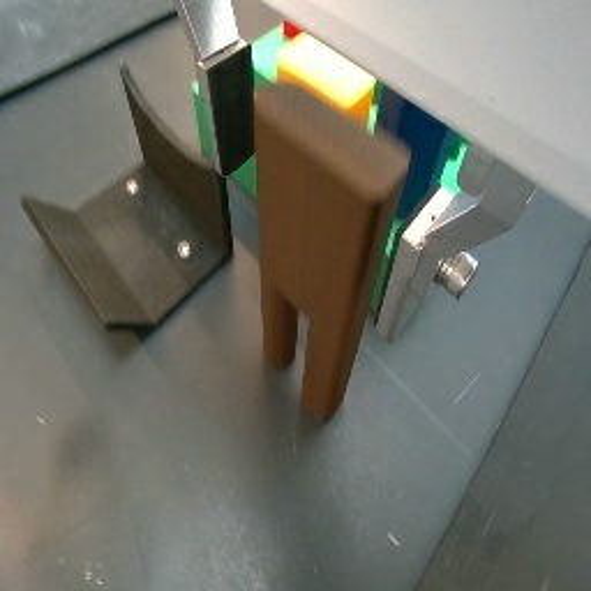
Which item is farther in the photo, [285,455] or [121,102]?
[121,102]

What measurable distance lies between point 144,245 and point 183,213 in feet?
0.126

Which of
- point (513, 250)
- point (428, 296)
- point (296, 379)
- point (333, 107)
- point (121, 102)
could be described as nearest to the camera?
point (333, 107)

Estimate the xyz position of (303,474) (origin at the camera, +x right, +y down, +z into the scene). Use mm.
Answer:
(9, 84, 224)

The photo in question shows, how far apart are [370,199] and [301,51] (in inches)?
6.53

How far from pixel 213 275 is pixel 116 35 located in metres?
0.302

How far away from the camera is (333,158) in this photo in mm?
122

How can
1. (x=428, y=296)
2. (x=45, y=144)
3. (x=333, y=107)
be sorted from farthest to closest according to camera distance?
(x=45, y=144)
(x=428, y=296)
(x=333, y=107)

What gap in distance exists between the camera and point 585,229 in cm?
32.1

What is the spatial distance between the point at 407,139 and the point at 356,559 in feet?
0.607

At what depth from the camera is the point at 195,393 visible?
0.245 meters

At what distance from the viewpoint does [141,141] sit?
1.038 feet

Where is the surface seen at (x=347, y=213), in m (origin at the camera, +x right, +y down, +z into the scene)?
(0.020, -0.021, 0.126)

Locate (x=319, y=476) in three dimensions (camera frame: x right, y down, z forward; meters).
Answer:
(0.019, 0.085, 0.224)

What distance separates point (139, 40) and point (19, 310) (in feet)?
0.986

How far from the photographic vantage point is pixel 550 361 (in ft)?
0.799

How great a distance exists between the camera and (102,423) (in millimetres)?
234

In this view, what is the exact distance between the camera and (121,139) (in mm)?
358

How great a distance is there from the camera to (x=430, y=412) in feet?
0.800

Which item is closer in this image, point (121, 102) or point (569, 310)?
point (569, 310)

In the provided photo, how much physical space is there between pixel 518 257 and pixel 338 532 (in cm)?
23.1

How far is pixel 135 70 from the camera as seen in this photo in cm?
41.3

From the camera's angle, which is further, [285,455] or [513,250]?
[513,250]
